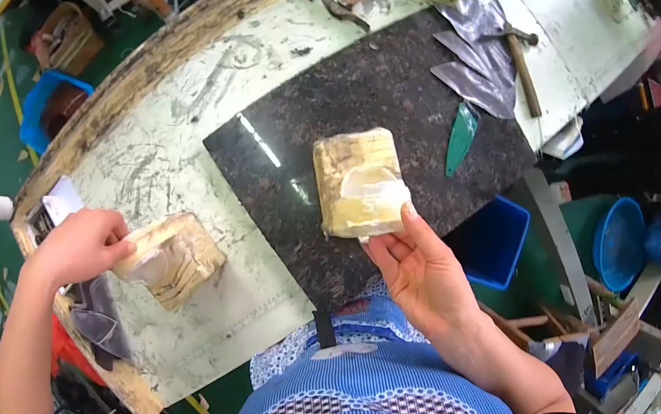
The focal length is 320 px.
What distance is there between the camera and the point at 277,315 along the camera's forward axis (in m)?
0.522

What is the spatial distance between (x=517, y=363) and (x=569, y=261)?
1.199m

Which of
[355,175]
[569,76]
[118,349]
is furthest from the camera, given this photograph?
[569,76]

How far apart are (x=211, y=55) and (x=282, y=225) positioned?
0.335 metres

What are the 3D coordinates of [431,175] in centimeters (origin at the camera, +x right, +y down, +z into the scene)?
(16.6, -5.3, 50.4)

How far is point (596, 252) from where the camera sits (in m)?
1.278

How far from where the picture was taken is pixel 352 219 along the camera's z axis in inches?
11.99

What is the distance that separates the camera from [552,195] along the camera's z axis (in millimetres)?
1172

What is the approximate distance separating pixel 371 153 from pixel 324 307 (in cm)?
26.6

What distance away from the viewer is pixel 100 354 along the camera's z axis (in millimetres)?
453

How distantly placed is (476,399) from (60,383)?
59.16 inches

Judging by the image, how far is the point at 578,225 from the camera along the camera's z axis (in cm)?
135.8

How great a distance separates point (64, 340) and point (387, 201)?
97.5 centimetres

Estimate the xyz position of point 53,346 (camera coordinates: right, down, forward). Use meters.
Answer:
(-0.819, 0.392, 0.598)

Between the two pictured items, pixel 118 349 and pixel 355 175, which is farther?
pixel 118 349

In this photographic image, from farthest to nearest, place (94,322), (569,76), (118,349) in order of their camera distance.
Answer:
(569,76), (118,349), (94,322)

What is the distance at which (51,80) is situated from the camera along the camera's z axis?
96.6cm

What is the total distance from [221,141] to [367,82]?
0.258 metres

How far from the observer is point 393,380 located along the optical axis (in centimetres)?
25.9

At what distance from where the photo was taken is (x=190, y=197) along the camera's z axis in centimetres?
51.0

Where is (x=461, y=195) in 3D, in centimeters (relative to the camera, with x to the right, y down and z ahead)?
(22.2, -2.2, 50.7)

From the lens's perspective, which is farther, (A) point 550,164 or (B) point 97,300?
(A) point 550,164

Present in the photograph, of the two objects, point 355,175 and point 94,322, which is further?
point 94,322
